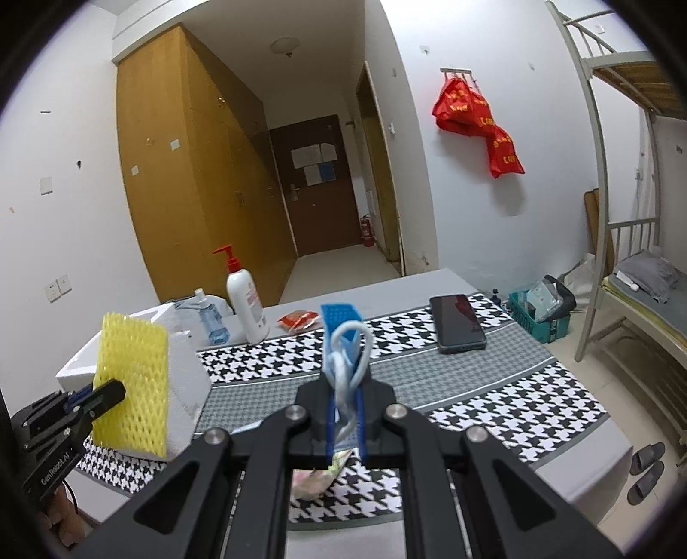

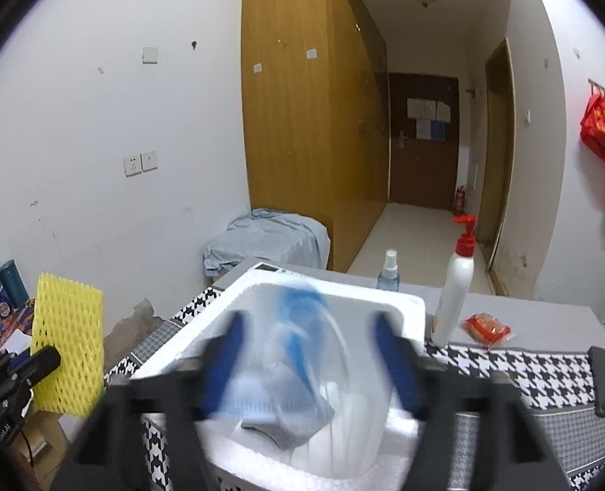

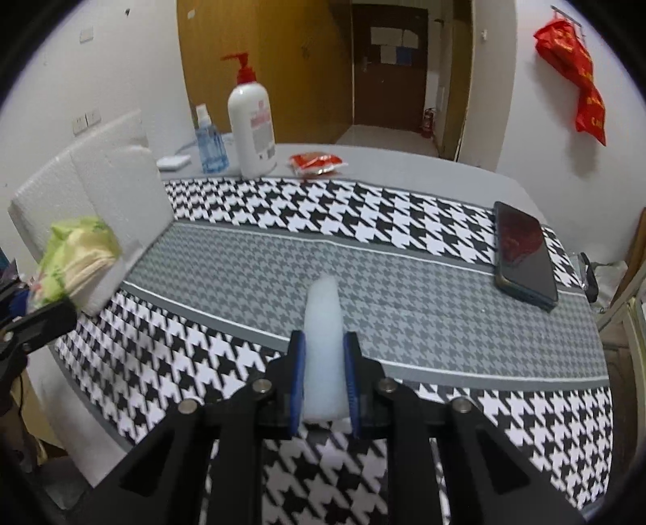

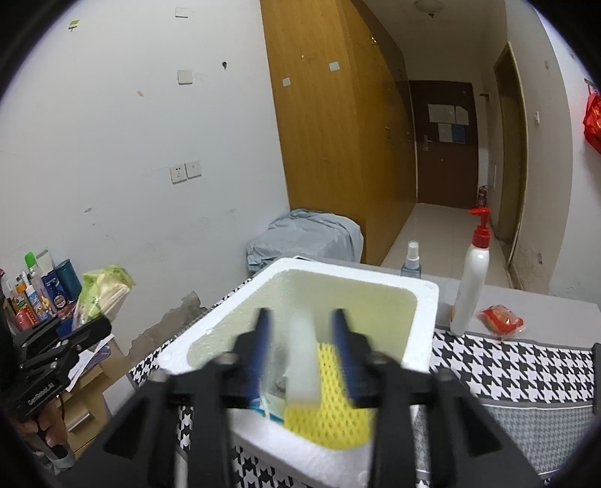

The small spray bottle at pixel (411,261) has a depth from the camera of 334 mm.
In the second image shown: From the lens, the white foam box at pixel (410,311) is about 182 mm away.
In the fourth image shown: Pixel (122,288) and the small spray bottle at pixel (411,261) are 374 mm apart.
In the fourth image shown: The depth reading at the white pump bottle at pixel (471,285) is 254 mm.
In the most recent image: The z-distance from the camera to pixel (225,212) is 1249 mm.
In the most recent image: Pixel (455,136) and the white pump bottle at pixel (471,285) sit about 3616 mm from each other.
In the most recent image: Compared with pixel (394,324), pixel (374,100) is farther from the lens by 1154 mm.
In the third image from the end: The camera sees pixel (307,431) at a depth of 196 mm.
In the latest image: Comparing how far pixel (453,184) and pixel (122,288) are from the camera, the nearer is pixel (122,288).
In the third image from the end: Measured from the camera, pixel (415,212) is 3299 mm away.
